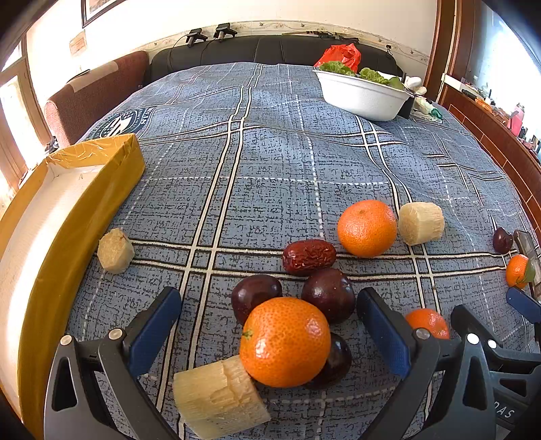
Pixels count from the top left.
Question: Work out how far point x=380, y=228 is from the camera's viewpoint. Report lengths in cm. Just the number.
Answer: 10.7

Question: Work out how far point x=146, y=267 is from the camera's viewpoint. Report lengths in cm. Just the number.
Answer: 12.2

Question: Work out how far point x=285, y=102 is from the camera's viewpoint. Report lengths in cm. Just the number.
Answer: 24.9

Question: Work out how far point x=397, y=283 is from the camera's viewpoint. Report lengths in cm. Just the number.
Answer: 11.5

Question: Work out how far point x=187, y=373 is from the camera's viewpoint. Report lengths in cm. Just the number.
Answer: 6.4

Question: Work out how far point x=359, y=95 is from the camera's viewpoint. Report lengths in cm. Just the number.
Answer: 20.0

